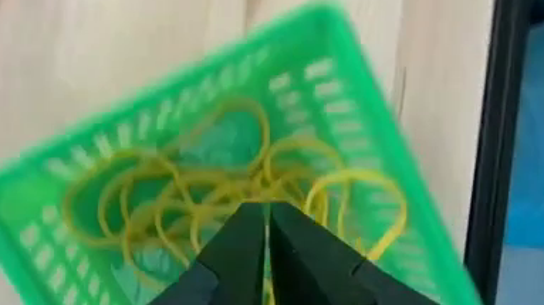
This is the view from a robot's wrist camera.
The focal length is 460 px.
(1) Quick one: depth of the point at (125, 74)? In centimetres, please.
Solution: 16.7 centimetres
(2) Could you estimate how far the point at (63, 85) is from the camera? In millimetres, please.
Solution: 159 millimetres
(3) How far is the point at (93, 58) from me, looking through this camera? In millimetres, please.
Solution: 163 millimetres
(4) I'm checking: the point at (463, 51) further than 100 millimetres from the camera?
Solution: yes
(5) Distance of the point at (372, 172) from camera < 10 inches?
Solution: yes
